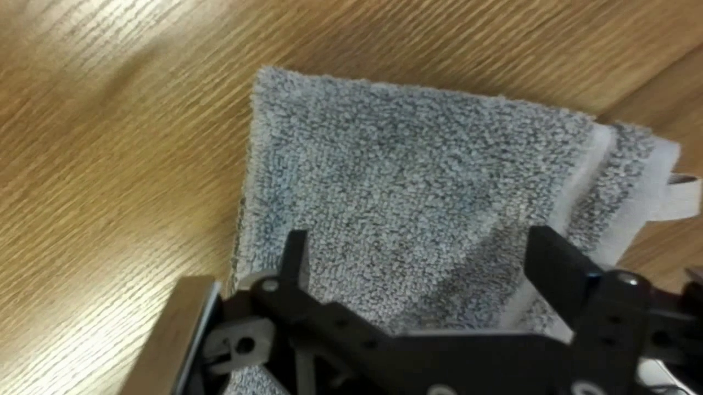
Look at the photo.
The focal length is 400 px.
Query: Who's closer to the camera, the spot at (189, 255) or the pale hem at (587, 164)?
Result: pale hem at (587, 164)
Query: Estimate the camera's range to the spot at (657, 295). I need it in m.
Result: 0.117
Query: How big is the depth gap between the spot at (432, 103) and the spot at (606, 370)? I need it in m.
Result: 0.091
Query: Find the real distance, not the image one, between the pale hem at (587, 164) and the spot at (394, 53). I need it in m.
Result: 0.092
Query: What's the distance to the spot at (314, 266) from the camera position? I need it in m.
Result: 0.180
